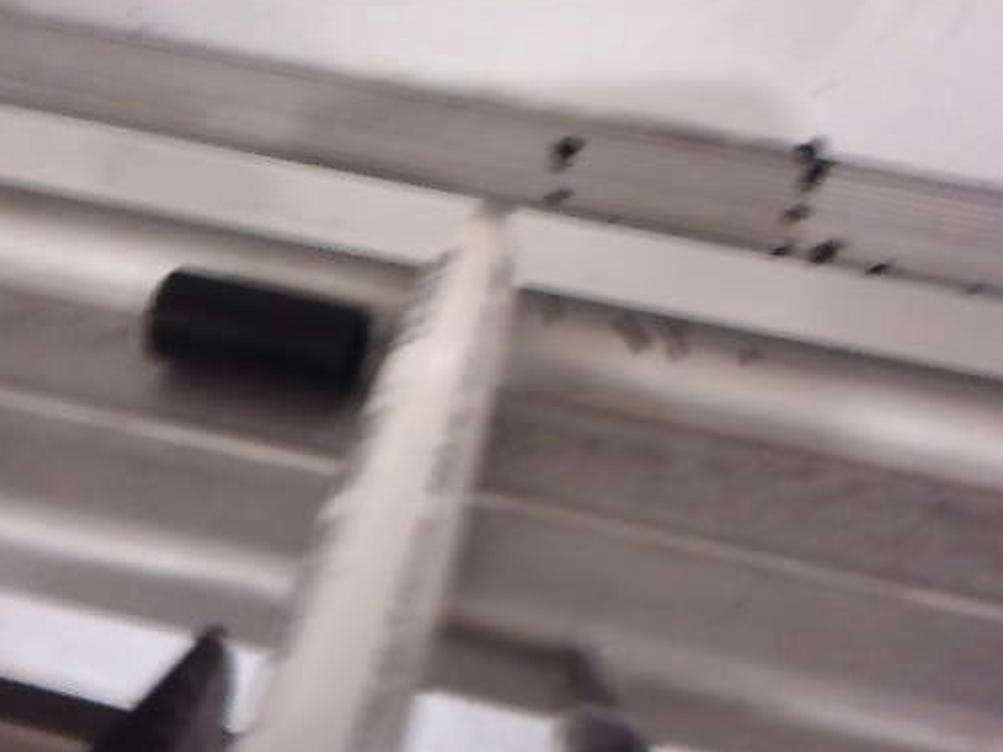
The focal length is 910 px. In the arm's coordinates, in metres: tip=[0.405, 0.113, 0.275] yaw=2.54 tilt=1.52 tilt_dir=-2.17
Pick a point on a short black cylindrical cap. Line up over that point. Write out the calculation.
Short black cylindrical cap: pixel (259, 329)
Going straight down, the gripper lands at: (389, 662)
Offset right in the picture: about -0.025 m
Offset up in the picture: about 0.054 m
Picture right, in the arm's axes = (cos(yaw), sin(yaw)) = (cos(2.54), sin(2.54)) = (-0.824, 0.566)
Picture up, in the arm's axes = (-sin(yaw), cos(yaw)) = (-0.566, -0.824)
Move = offset right * picture right + offset up * picture up = -0.025 * (-0.824, 0.566) + 0.054 * (-0.566, -0.824) = (-0.010, -0.059) m
Goal = tip + move = (0.405, 0.113) + (-0.010, -0.059) = (0.395, 0.054) m
Length of the move = sqrt((-0.010)^2 + (-0.059)^2) = 0.060 m
Already lined up (within 0.02 m)? 0.060 >= 0.02, so no
